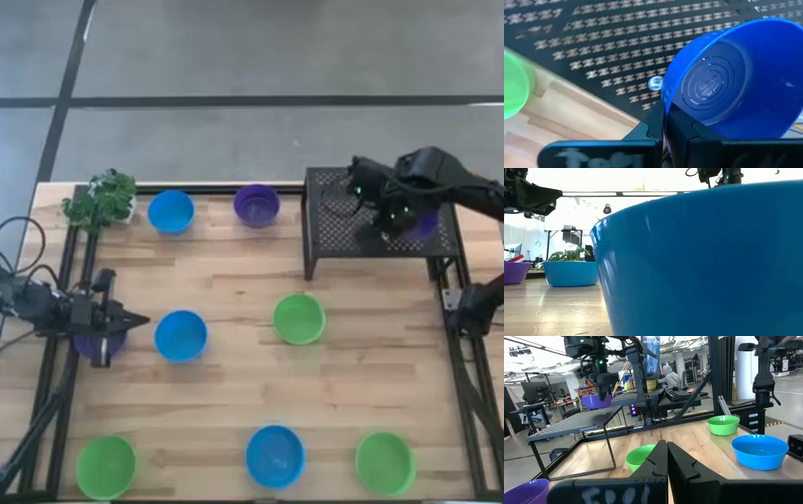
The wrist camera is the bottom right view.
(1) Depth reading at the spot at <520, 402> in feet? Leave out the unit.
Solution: 12.5
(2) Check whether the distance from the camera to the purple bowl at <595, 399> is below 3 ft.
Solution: Yep
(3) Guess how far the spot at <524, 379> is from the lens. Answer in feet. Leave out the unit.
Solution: 13.5
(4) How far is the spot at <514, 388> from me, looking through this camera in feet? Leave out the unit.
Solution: 12.3
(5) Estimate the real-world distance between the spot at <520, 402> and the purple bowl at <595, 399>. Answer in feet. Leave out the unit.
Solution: 15.0
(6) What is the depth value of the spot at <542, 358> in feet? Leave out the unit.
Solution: 13.2
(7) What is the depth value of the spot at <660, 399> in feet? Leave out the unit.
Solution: 3.6
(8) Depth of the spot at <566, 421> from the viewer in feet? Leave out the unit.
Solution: 1.9
